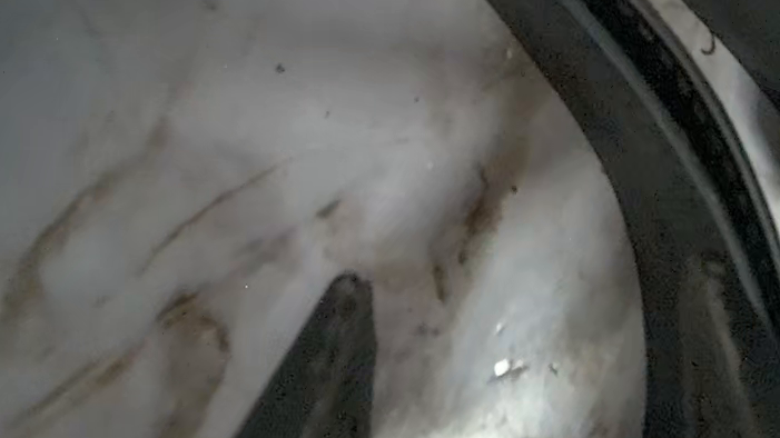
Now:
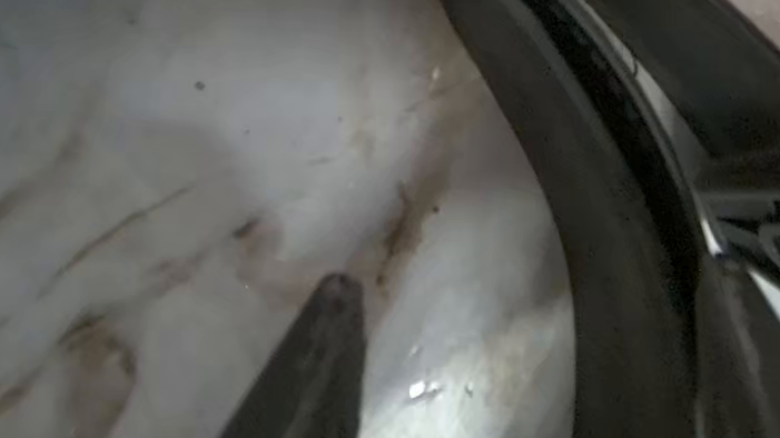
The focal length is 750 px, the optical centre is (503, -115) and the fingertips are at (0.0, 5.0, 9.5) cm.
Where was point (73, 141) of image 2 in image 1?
[162, 125]
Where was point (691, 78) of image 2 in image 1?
[772, 52]
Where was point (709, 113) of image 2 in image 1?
out of view
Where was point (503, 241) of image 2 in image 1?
[583, 221]
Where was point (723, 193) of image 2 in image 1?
out of view
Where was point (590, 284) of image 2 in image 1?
[654, 268]
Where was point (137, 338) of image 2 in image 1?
[229, 315]
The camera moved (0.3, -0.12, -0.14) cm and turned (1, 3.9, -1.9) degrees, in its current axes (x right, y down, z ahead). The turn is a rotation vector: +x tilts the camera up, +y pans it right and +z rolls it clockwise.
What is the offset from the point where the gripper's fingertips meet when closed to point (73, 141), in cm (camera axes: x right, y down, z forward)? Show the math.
Same point in image 1: (162, 125)
Lens distortion: small
With the camera's turn undone = (162, 125) rotated by (-1, -3.9, 1.9) degrees = (88, 135)
Parallax in x = 88 - 73 = 15 px
Pixels from centre = 88 - 503 = -415 px
Depth = (focal length * move right - pixels from centre * move ahead) / parallax = (750 * 0.3 - (-415) * (-0.14)) / 15 = (225 - 58.1) / 15 = 166.9 / 15 = 11.1 cm
Right of the camera: about -6.3 cm
Down from the camera: about 3.5 cm
Offset = (right, down, depth) - fingertips = (-6.3, 3.5, 11.1) - (0.0, 5.0, 9.5) = (-6.3, -1.5, 1.6) cm
Between the fingers? no
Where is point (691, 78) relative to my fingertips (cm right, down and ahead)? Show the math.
Same point in image 1: (772, 52)
Lens distortion: small
With the camera's turn undone = (772, 52) rotated by (-1, -3.9, 1.9) degrees = (711, 70)
Parallax in x = 711 - 691 = 20 px
Pixels from centre = 711 - 503 = 208 px
Depth = (focal length * move right - pixels from centre * move ahead) / parallax = (750 * 0.3 - 208 * (-0.14)) / 20 = (225 - (-29.12)) / 20 = 254.12 / 20 = 12.7 cm
Right of the camera: about 3.2 cm
Down from the camera: about 3.1 cm
Offset = (right, down, depth) - fingertips = (3.2, 3.1, 12.7) - (0.0, 5.0, 9.5) = (3.2, -1.9, 3.2) cm
Between the fingers? no
